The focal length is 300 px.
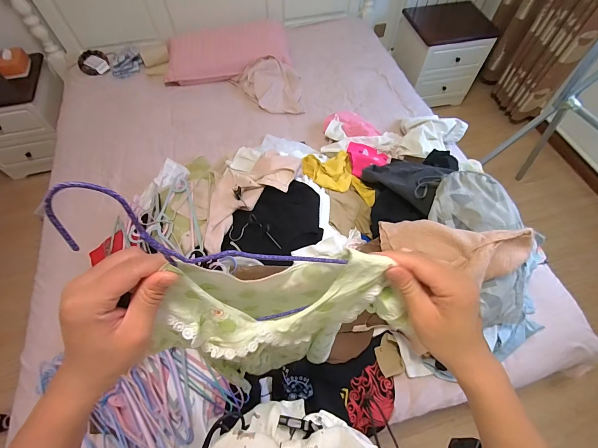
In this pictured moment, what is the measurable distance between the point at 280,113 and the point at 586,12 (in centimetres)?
158.8

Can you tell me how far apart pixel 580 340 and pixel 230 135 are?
1.504m

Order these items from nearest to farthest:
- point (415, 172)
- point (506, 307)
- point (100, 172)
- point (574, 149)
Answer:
1. point (506, 307)
2. point (415, 172)
3. point (100, 172)
4. point (574, 149)

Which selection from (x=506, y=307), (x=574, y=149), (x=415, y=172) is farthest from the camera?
(x=574, y=149)

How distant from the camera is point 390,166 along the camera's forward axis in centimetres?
112.7

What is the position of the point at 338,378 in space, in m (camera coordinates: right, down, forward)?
(0.115, 0.446, 0.872)

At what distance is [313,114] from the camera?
1.450 m

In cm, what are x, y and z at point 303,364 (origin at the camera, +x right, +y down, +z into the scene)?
(1.4, 40.5, 86.7)

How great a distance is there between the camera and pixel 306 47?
1.666 meters

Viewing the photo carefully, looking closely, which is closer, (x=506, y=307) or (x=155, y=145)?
(x=506, y=307)

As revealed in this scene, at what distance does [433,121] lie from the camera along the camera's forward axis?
124.8 centimetres

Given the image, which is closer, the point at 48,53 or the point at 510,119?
the point at 48,53

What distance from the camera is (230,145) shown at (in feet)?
4.479

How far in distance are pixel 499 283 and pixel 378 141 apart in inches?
28.68

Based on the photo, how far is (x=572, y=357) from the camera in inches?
37.70

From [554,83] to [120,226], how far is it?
2.345 metres

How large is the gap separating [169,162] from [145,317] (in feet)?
3.412

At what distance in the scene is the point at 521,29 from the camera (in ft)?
5.998

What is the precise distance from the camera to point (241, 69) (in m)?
1.534

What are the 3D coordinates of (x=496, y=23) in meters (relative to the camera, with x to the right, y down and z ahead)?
(1.298, -1.316, 1.979)

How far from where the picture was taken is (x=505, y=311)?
2.728 ft

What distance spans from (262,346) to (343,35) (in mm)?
1851
